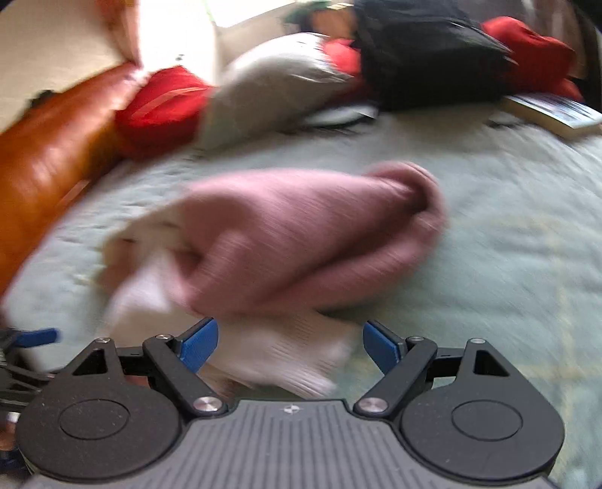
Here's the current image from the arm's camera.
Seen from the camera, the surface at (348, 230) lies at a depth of 20.9 cm.
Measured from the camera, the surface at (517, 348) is 14.8 cm away.
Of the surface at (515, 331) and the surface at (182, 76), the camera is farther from the surface at (182, 76).
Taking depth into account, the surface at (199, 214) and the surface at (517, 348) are 26.4 cm apart.
